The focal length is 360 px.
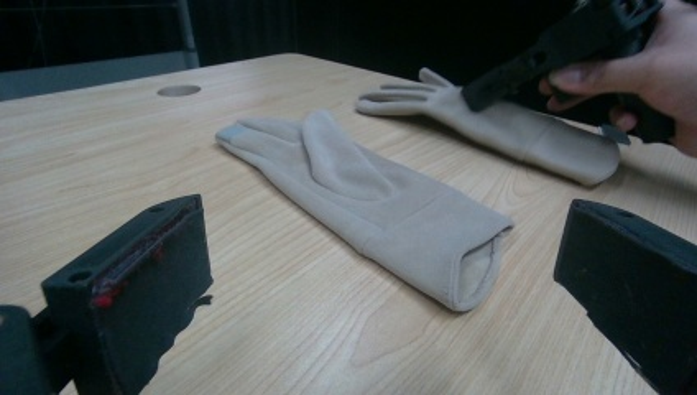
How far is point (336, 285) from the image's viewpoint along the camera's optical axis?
17.7cm

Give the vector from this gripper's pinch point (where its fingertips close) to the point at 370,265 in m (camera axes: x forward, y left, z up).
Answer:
(0.076, -0.002, -0.029)

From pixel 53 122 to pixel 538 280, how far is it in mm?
426

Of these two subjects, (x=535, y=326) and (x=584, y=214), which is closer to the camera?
(x=584, y=214)

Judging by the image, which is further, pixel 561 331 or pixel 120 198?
pixel 120 198

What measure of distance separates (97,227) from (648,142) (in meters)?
0.375

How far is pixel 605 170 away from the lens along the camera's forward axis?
10.27 inches

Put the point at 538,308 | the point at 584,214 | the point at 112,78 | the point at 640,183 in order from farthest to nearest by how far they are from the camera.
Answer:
the point at 112,78
the point at 640,183
the point at 538,308
the point at 584,214

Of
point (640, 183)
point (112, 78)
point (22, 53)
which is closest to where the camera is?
point (640, 183)

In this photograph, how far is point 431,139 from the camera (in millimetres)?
331

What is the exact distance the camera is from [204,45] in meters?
1.614

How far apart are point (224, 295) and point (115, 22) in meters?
1.713

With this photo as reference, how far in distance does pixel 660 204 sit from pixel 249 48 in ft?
5.271

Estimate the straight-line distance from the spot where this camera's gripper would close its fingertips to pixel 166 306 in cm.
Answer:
6.4

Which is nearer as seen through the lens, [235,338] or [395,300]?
[235,338]

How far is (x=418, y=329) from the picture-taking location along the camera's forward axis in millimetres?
156

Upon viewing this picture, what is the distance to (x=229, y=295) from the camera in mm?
168

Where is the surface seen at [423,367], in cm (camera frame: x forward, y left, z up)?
(14.1, -3.0, -6.7)

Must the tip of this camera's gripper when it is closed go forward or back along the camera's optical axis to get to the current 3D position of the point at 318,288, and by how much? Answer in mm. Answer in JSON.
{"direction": "forward", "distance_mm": 61}

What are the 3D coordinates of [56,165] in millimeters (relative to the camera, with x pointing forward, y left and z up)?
(269, 222, 25)

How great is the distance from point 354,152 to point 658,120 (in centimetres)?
21.5

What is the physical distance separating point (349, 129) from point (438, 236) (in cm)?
16.9

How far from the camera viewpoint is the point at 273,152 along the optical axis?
283 millimetres

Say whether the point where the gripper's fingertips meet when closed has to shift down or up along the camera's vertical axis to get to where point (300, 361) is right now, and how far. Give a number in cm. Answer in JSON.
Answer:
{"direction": "down", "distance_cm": 5.8}

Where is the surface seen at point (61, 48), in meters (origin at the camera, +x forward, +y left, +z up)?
(1.339, 1.085, 0.564)

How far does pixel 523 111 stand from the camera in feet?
0.993

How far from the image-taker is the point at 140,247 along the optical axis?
0.066 m
